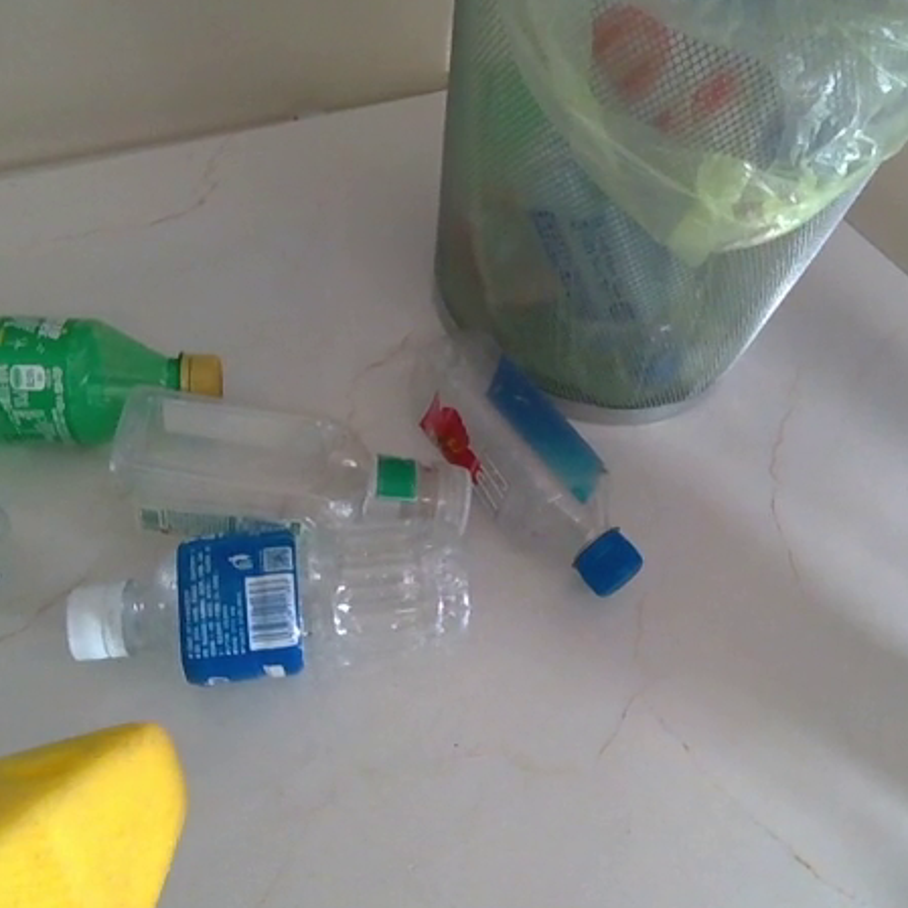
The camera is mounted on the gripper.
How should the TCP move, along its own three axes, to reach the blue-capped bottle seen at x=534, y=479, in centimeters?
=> Move the gripper 2.0cm left, 11.3cm down and 30.1cm forward.
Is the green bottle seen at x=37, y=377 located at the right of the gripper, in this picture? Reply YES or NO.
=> NO.
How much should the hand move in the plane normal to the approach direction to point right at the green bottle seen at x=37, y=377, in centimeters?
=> To center the green bottle seen at x=37, y=377 on the tool axis, the gripper moves 24.1cm left and 4.6cm down.
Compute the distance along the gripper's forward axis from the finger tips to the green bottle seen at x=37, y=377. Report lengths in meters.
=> Approximately 0.267m.
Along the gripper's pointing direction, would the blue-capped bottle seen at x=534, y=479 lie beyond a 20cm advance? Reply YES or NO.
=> YES.
